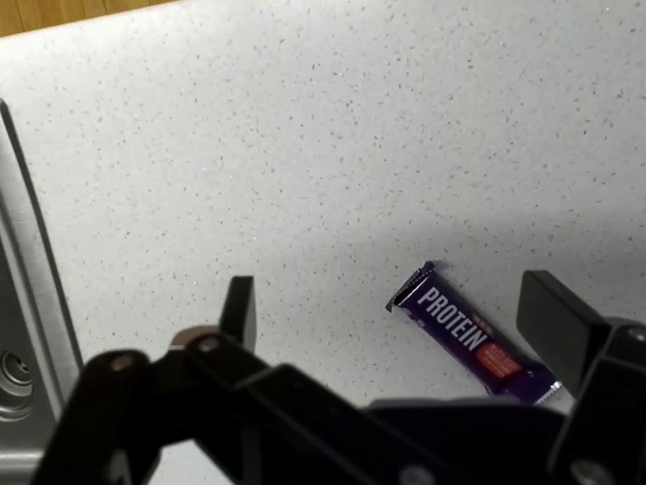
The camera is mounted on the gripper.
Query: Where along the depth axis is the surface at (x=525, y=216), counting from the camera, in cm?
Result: 37
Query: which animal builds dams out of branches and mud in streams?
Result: beavers build dams like that.
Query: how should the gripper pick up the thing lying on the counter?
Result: grip it gently across its narrow middle so the contents don't get squashed.
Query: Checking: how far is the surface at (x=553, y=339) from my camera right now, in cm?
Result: 14
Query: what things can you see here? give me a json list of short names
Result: ["protein bar", "speckled countertop", "metal sink", "black gripper"]
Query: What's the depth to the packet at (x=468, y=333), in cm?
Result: 38
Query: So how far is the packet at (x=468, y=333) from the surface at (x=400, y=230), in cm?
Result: 9
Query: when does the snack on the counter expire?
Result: i can't tell its expiry date from this photo.
